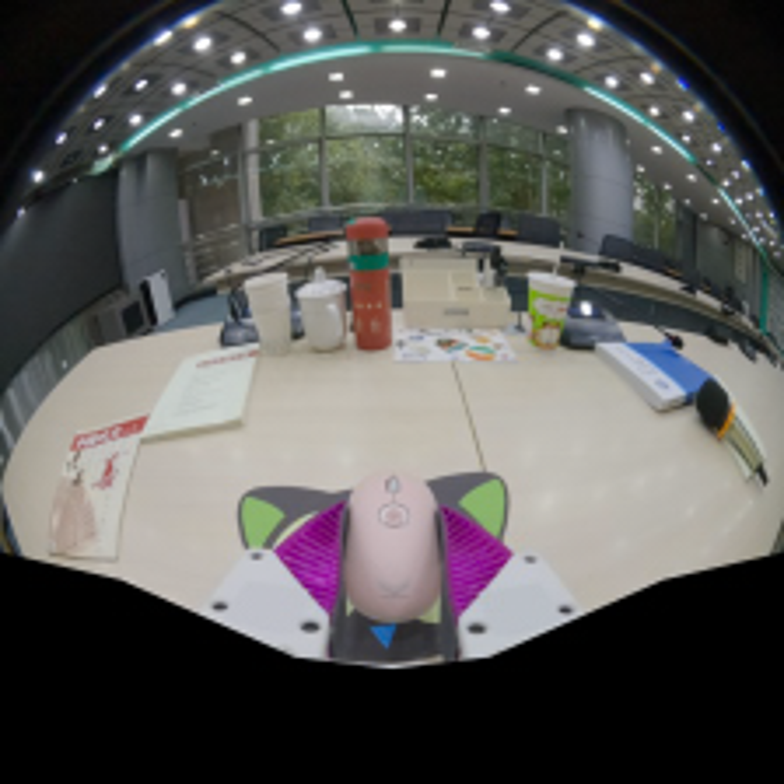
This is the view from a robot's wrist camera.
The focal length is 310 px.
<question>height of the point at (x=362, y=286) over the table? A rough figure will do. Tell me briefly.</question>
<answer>It's 4 in up.</answer>
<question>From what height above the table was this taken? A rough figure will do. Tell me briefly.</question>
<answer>The camera is at 9 in.</answer>
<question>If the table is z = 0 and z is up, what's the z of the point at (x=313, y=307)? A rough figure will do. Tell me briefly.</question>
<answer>It's 3 in up.</answer>
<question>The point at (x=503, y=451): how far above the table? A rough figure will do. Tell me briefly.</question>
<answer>Its height is 0 in.</answer>
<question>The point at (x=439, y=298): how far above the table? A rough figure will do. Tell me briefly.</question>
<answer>It's 2 in up.</answer>
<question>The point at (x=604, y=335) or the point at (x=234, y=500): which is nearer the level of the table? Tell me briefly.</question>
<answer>The point at (x=234, y=500) is lower.</answer>
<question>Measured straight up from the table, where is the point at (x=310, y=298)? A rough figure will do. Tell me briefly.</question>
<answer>Its height is 4 in.</answer>
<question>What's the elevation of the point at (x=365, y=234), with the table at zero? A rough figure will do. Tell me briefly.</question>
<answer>Its height is 8 in.</answer>
